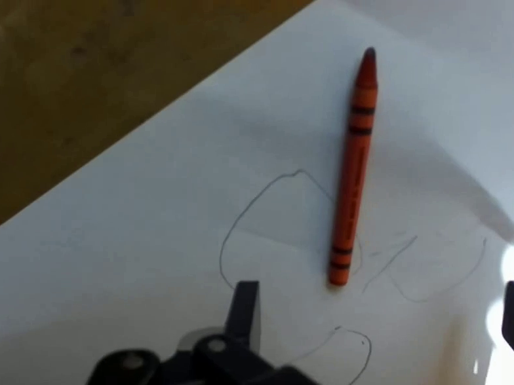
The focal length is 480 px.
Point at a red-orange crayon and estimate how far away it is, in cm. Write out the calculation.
Position in the image: (352, 176)
Edge pixels: (337, 285), (370, 48)
Size in the image = sqrt((370 - 337)^2 + (285 - 48)^2) = 239 px
Physical size: about 8.7 cm
Depth = focal length * physical size / size in the image = 480 * 8.7 / 239 = 17.5 cm
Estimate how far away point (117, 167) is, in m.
0.17
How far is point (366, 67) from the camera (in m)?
0.15
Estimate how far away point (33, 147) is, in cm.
16.2
